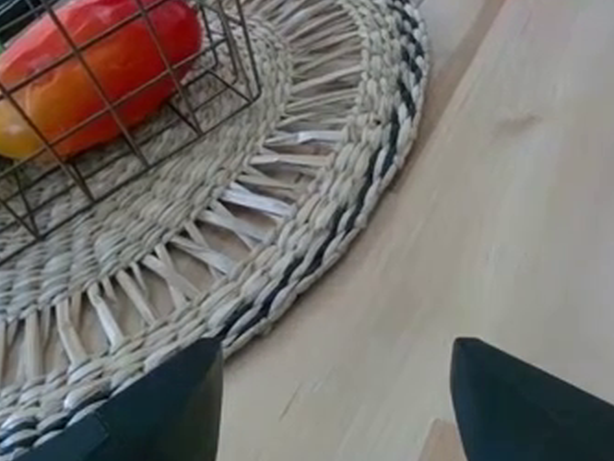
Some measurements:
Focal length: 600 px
Q: To find the woven tray located at 190,259 in a copy of this photo rotated 180 degrees, should you look on the right or left?
A: right
Q: Want the woven tray located at 190,259 farther from the image centre? Push it from which side, left or right?
A: right
